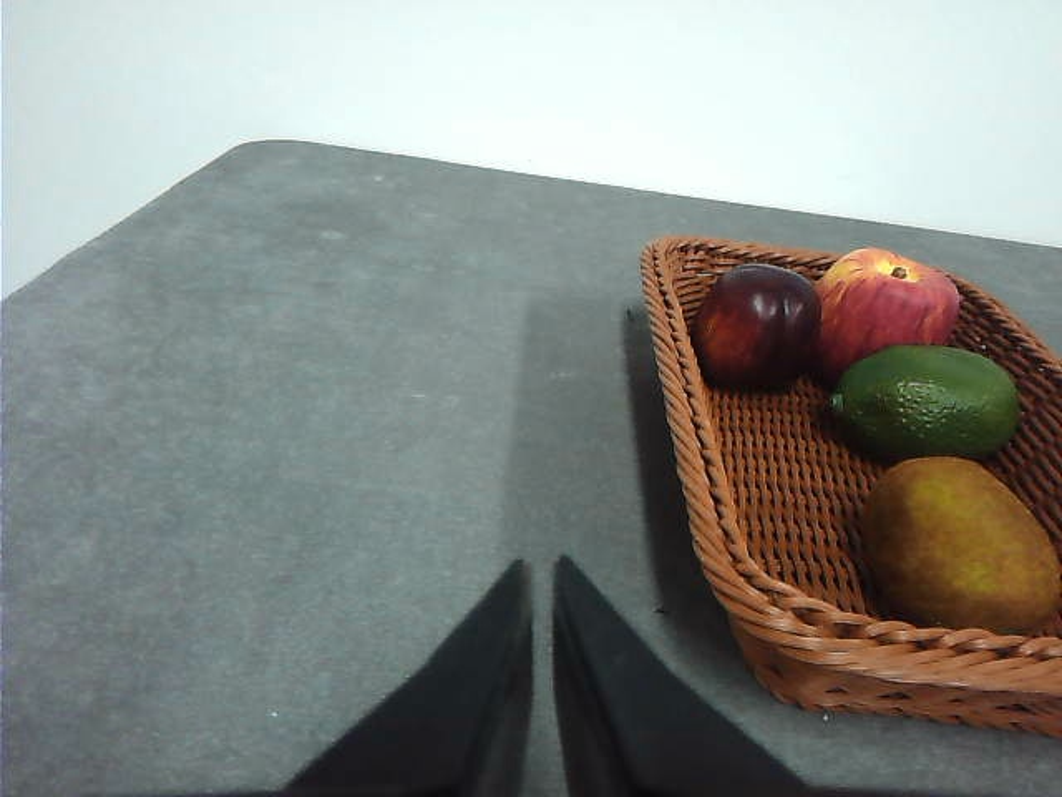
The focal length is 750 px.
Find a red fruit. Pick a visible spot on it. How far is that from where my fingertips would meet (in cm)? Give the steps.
Where the fingertips would meet: pixel (550, 581), depth ≈ 12.3 cm
Red fruit: pixel (883, 299), depth ≈ 36.9 cm
Forward = object depth − fingertip depth = 36.9 − 12.3 = 24.6 cm
Right of the fingertips ≈ 16.5 cm
Down from the fingertips ≈ -7.9 cm
Straight-line distance = √(forward² + right² + down²) = √(24.6² + 16.5² + (-7.9)²) = 30.7 cm
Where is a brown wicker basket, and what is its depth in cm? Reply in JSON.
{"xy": [775, 488], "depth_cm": 33.1}
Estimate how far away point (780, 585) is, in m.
0.204
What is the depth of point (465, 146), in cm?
69.5
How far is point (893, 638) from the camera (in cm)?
20.0
